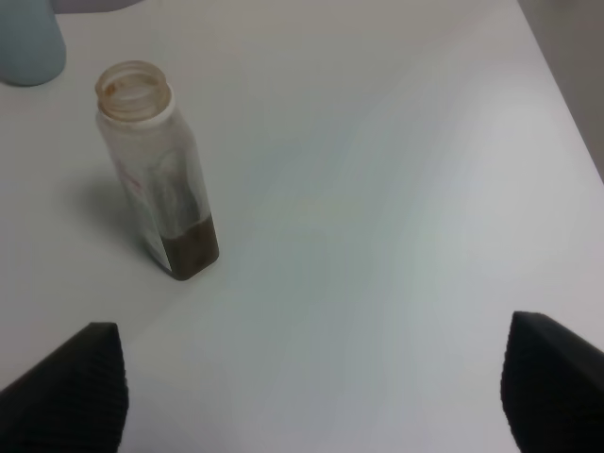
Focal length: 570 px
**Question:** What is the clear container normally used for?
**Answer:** It is used for storing food, drink or other contents.

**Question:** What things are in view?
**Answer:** A clear open container with dark brown contents, a partly visible bluish-grey object, a pale surface, and two dark gripper fingers.

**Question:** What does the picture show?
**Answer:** An open, clear container with something dark brown in the bottom stands on a pale, glossy surface, with part of a bluish-grey object in the top left corner and dark gripper fingers at the lower edges.

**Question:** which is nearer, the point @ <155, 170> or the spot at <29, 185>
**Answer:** The point @ <155, 170> is in front.

